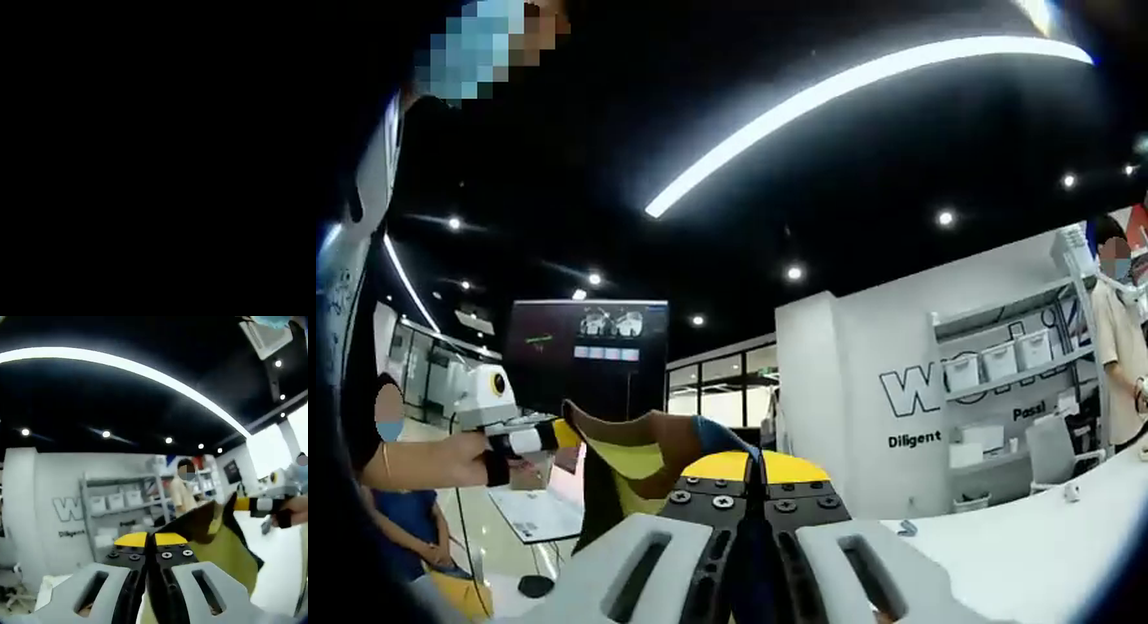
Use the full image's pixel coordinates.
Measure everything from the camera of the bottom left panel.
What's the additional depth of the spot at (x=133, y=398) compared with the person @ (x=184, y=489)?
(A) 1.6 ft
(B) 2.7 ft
B
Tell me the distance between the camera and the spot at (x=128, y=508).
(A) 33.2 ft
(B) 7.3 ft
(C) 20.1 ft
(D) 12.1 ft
B
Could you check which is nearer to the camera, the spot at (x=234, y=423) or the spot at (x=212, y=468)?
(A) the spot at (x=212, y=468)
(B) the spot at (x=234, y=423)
B
